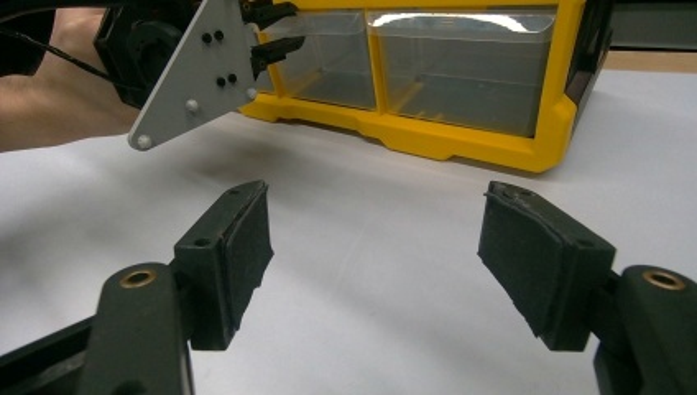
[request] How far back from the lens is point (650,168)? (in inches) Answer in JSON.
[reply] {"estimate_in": 8.9}
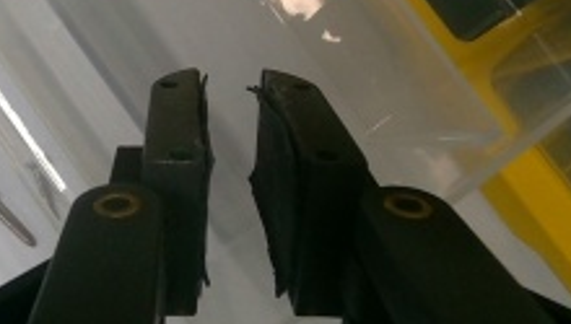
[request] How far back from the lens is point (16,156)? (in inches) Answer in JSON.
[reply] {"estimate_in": 7.4}
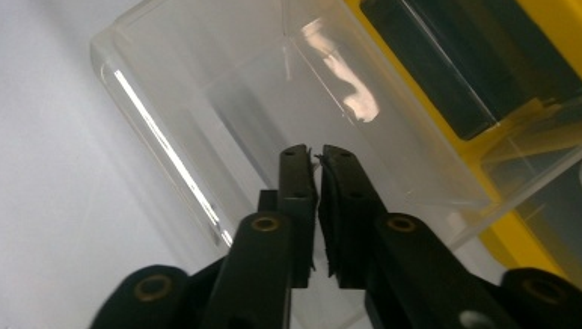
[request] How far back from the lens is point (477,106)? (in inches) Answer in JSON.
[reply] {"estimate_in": 7.1}
